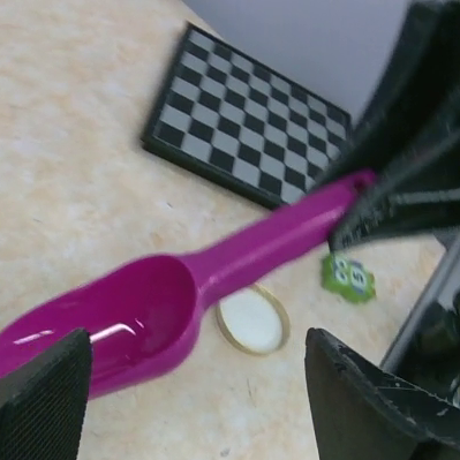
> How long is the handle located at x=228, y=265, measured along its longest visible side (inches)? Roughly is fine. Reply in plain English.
In the real world, the longest dimension of the handle located at x=228, y=265 is about 3 inches.
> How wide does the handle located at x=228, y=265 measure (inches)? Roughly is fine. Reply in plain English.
The true width of the handle located at x=228, y=265 is 1 inch.
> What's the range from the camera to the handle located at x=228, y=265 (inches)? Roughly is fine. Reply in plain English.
The range from the camera to the handle located at x=228, y=265 is 9 inches.
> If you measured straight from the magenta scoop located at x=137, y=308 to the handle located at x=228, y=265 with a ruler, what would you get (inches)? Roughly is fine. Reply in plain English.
The actual distance between the magenta scoop located at x=137, y=308 and the handle located at x=228, y=265 is close to 2 inches.
